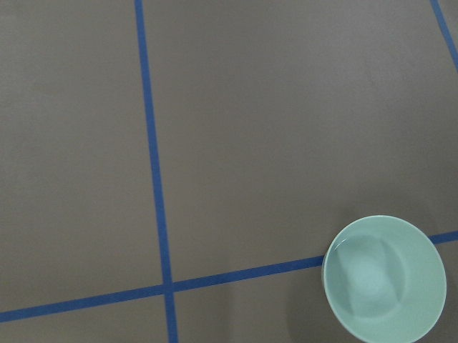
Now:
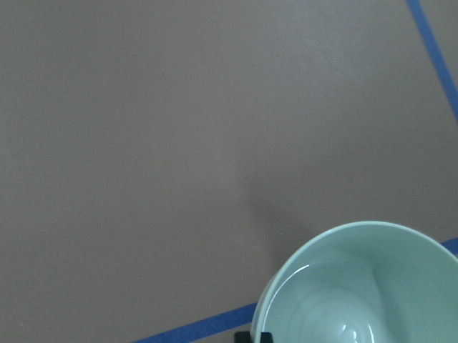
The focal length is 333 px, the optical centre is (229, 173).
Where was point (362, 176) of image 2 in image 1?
[417, 187]
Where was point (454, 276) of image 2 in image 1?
out of view
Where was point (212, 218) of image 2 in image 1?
[336, 201]
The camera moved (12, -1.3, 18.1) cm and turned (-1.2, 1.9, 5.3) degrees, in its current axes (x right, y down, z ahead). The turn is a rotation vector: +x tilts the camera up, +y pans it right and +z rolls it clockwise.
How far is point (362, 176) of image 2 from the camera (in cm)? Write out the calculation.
Match in image 1: (417, 187)
Lens distortion: small
With the camera's turn undone = (417, 187) rotated by (1.2, -1.9, -5.3) degrees = (403, 163)
Parallax in x = 403 - 362 = 41 px
Pixels from centre = 403 - 229 = 174 px
Depth = (focal length * move right - pixels from centre * move ahead) / parallax = (333 * 12 - 174 * 18.1) / 41 = (3996 - 3149.4) / 41 = 846.6 / 41 = 20.6 cm
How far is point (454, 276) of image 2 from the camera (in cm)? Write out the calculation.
Match in image 1: out of view, so can't triangulate
Estimated depth: about 16.6 cm
